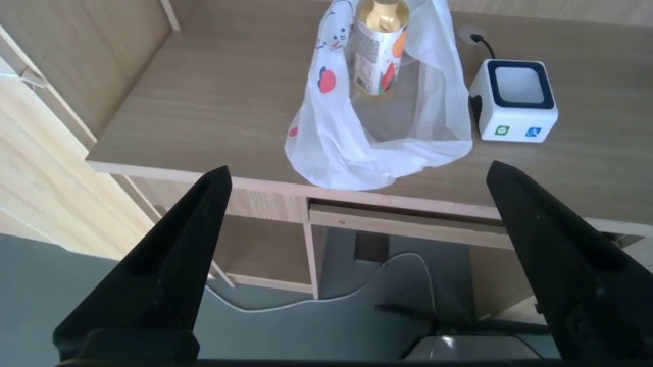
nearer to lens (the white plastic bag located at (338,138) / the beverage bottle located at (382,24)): white plastic bag
